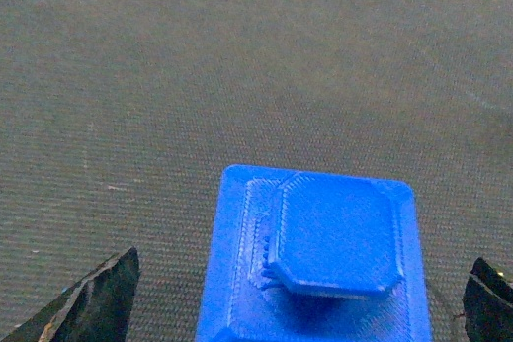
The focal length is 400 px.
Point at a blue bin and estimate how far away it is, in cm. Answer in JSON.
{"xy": [315, 310], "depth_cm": 7.4}
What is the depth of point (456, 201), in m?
0.18
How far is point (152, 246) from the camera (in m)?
0.16
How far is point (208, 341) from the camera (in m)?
0.07
